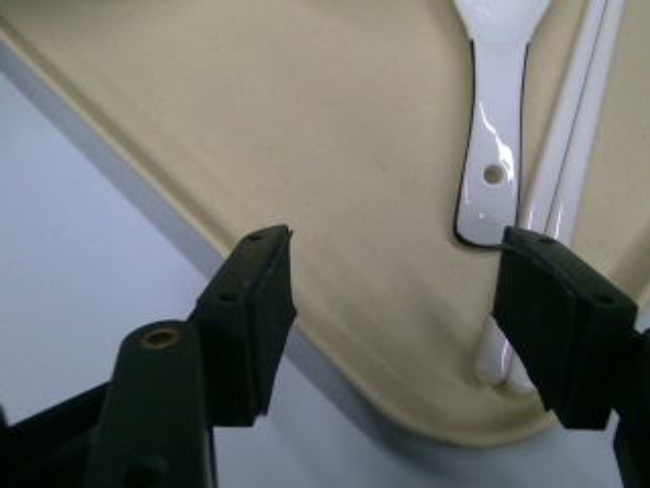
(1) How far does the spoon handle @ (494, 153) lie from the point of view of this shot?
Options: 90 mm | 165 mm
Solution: 165 mm
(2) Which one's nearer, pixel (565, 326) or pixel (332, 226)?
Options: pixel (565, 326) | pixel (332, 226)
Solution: pixel (565, 326)
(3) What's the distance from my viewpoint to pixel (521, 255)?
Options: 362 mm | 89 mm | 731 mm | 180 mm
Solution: 89 mm
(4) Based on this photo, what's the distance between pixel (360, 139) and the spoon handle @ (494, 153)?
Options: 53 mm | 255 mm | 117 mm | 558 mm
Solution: 53 mm
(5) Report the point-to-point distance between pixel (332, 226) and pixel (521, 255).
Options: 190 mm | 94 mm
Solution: 94 mm
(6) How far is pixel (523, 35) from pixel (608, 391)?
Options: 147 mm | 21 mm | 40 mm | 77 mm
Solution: 147 mm
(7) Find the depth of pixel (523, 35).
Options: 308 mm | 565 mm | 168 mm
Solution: 168 mm
